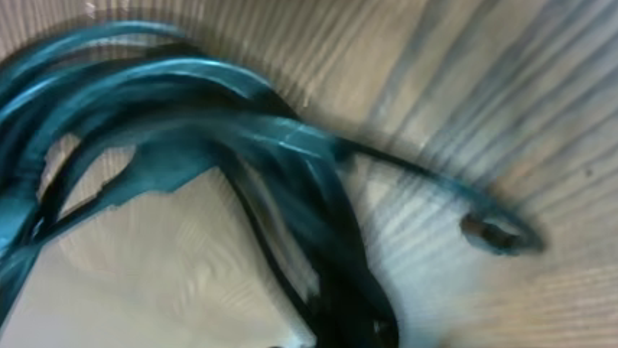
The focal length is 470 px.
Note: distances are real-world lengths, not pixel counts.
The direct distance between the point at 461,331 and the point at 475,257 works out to 10.5 centimeters.
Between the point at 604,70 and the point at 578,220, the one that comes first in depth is the point at 604,70.
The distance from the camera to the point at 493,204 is 16.0 centimeters.
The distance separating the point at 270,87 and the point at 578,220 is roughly 11.1 centimeters.
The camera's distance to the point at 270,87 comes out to 16.1 centimeters.
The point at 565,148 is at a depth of 12.4 centimeters.
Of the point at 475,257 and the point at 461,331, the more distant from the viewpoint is the point at 461,331.
